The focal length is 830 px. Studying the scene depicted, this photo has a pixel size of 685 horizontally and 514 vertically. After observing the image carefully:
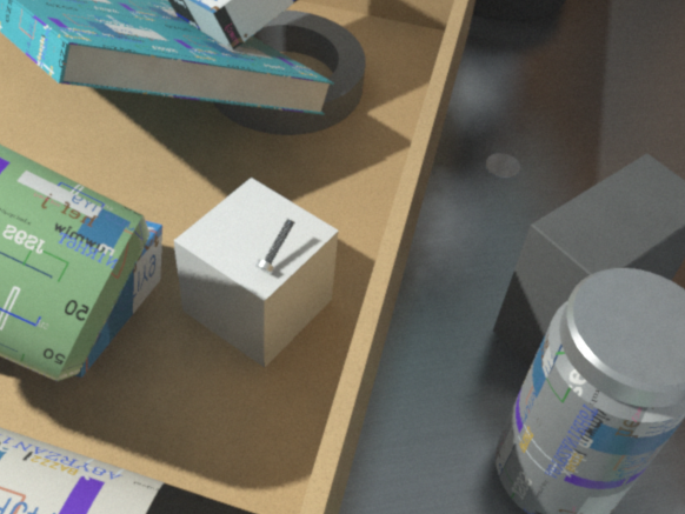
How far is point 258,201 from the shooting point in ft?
1.48

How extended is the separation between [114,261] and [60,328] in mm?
32

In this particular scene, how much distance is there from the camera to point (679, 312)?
33.4cm

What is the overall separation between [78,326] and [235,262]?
4.63 inches

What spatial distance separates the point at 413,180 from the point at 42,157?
28.0 cm

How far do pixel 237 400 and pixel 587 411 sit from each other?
0.19 metres

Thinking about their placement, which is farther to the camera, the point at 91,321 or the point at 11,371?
the point at 11,371

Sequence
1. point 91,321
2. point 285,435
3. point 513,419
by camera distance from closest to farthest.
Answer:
point 91,321
point 513,419
point 285,435

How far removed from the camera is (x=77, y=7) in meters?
0.47

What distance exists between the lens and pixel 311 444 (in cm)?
42.6

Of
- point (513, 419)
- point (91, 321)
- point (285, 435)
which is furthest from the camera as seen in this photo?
point (285, 435)

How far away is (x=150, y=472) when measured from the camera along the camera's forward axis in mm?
410

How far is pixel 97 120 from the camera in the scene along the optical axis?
1.877 feet

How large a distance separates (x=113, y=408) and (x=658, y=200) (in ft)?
0.99

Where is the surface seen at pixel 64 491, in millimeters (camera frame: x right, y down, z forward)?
(-100, 84, 299)

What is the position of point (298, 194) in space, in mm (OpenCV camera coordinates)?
(-29, -40, 540)

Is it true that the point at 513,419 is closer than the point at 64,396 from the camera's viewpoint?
Yes

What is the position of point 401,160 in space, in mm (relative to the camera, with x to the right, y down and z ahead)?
(41, -66, 568)

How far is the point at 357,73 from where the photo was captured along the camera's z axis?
0.59m

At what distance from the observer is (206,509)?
12.38 inches

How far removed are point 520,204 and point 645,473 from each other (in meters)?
0.20

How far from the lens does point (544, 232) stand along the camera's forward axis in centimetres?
41.0
